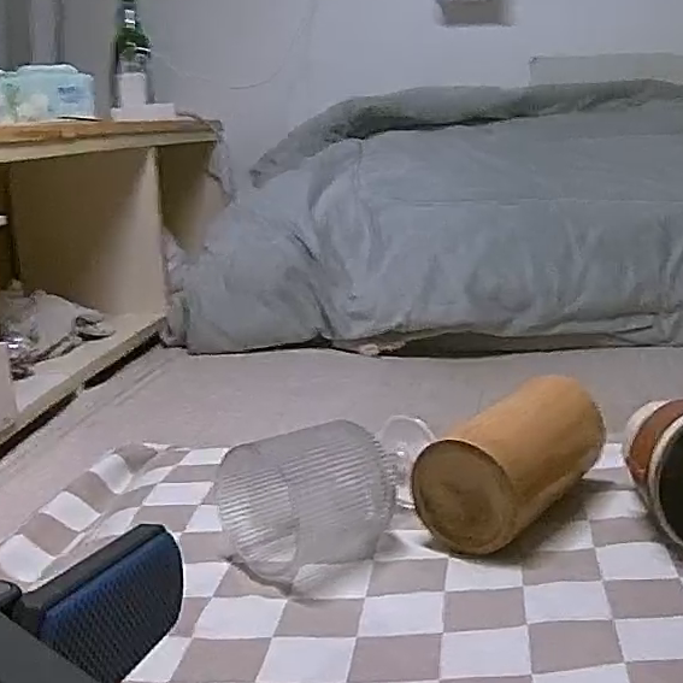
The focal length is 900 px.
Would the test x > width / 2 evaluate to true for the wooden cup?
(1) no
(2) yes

2

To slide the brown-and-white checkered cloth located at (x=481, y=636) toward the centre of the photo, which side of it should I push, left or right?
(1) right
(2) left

1

